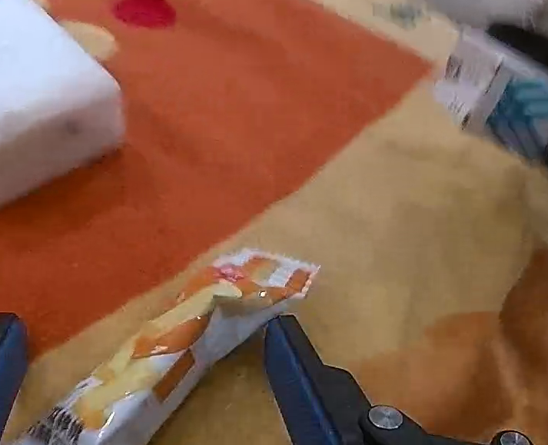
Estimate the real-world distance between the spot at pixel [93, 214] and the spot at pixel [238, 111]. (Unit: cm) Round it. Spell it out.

seven centimetres

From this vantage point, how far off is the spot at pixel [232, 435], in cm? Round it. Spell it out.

eleven centimetres

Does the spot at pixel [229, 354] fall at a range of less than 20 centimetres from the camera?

yes

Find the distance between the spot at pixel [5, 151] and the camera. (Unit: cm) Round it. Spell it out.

twelve centimetres

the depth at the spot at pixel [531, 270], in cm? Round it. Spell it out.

seventeen centimetres

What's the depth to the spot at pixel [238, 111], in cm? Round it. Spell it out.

eighteen centimetres

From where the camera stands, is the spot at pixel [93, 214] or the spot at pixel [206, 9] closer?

the spot at pixel [93, 214]

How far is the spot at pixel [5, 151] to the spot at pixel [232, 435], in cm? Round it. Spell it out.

ten centimetres

